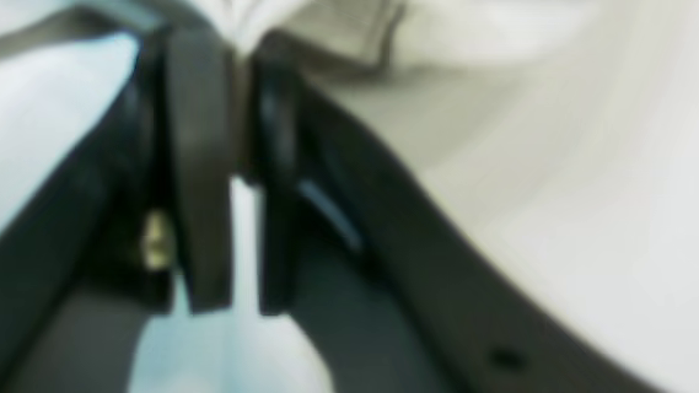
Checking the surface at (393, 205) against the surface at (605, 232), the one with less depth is the surface at (393, 205).
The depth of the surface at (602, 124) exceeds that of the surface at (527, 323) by 65 millimetres.
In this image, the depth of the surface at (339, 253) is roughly 82 millimetres.
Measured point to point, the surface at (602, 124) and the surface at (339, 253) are 71 millimetres apart.
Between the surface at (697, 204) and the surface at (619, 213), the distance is 12 millimetres.
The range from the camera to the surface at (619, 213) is 131 millimetres.
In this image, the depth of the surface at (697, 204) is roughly 130 millimetres.
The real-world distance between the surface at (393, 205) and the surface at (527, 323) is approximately 20 millimetres.
